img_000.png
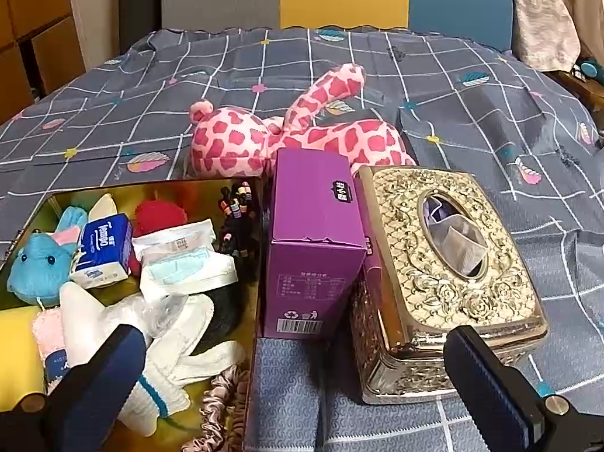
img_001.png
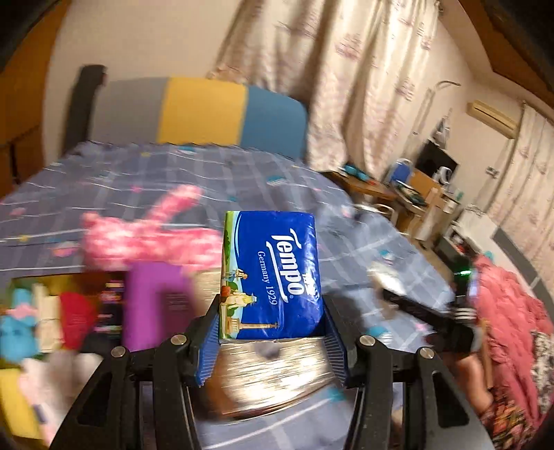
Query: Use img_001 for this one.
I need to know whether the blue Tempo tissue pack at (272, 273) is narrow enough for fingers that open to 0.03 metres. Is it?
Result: No.
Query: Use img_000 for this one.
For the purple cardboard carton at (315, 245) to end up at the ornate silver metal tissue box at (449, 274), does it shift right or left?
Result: Right.
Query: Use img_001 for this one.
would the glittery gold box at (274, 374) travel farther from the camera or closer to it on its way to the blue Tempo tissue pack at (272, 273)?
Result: Closer.
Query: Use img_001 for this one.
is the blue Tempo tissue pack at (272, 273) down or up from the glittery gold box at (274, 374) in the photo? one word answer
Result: Up.
